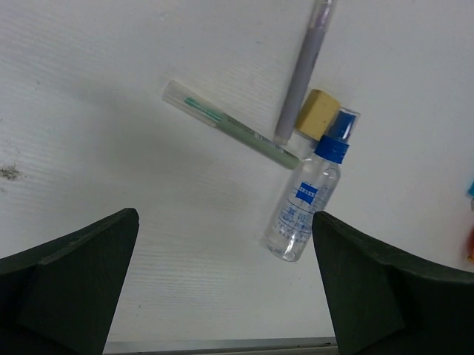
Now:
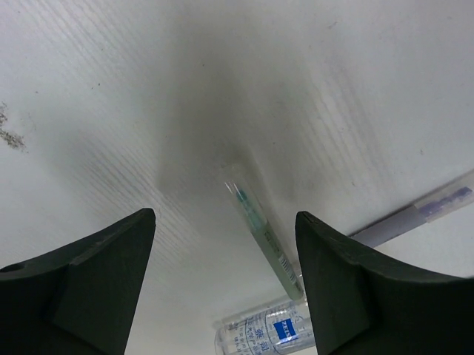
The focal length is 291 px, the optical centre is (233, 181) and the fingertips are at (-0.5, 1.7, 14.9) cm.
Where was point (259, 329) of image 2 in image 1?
[289, 209]
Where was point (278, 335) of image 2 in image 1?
[306, 201]
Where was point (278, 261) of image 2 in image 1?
[255, 137]
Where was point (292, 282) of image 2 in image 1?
[280, 151]
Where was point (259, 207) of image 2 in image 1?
[210, 104]
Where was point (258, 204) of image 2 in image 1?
[208, 102]
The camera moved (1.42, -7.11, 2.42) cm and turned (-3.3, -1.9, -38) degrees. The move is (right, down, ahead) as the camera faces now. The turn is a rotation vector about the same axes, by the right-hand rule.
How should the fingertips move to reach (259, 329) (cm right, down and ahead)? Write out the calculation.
In image 1: (289, 209)
Lens distortion: small
With the camera's turn undone = (289, 209) rotated by (3.3, 1.9, 38) degrees = (274, 225)
Disparity in y = 225 − 329 = -104 px
Pixels from centre = 225 − 181 = 44 px
Depth = (focal length × move down − pixels from centre × move ahead) / disparity = (291 × (-7.11) − 44 × 2.42) / (-104) = (-2069.01 − 106.48) / (-104) = -2175.49 / (-104) = 20.9 cm
Right of the camera = (x − centre x) × depth / focal length = (259 − 233) × 20.9 / 291 = 1.9 cm
Down from the camera = (y − centre y) × depth / focal length = (329 − 181) × 20.9 / 291 = 10.6 cm
Offset = (right, down, depth) − fingertips = (1.9, 10.6, 20.9) − (-0.5, 1.7, 14.9) = (2.4, 8.9, 6.0) cm
Is that point where the fingertips would close? no
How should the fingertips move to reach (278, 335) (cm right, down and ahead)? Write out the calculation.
In image 1: (306, 201)
Lens distortion: small
With the camera's turn undone = (306, 201) rotated by (3.3, 1.9, 38) degrees = (293, 229)
Disparity in y = 229 − 335 = -106 px
Pixels from centre = 229 − 181 = 48 px
Depth = (focal length × move down − pixels from centre × move ahead) / disparity = (291 × (-7.11) − 48 × 2.42) / (-106) = (-2069.01 − 116.16) / (-106) = -2185.17 / (-106) = 20.6 cm
Right of the camera = (x − centre x) × depth / focal length = (278 − 233) × 20.6 / 291 = 3.2 cm
Down from the camera = (y − centre y) × depth / focal length = (335 − 181) × 20.6 / 291 = 10.9 cm
Offset = (right, down, depth) − fingertips = (3.2, 10.9, 20.6) − (-0.5, 1.7, 14.9) = (3.7, 9.2, 5.7) cm
Is that point where the fingertips would close? no
